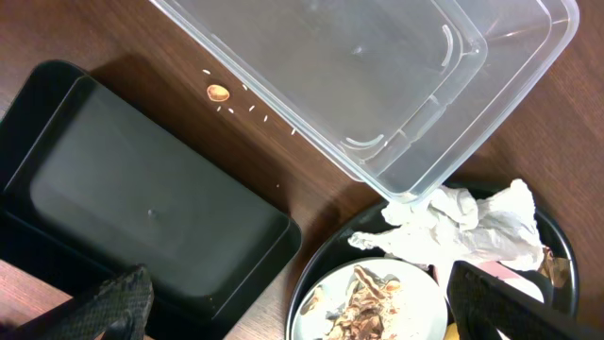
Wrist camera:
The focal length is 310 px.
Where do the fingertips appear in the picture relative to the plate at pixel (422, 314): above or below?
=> above
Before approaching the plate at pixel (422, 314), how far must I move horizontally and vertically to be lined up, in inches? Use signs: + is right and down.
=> 5.6, 9.7
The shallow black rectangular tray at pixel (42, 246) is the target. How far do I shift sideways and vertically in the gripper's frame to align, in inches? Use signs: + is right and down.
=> -10.3, 5.2
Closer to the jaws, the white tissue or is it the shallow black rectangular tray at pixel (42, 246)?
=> white tissue
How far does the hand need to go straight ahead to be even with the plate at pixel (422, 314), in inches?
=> 7.2
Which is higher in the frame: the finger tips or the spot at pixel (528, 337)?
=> the finger tips
